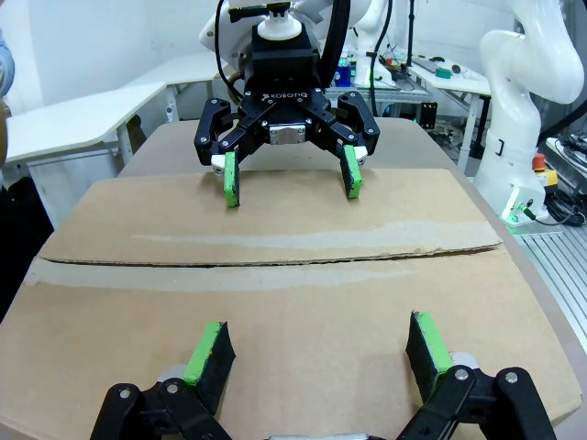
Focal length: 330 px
sensor-to-surface at <543, 173> distance (inches) ... 26
the surface at <193, 41> vs the surface at <420, 373> closest ... surface at <420, 373>
nearer the camera, the surface at <568, 349> or the surface at <395, 112> ... surface at <568, 349>
nearer item, the surface at <92, 40> vs the surface at <536, 230> ... surface at <536, 230>
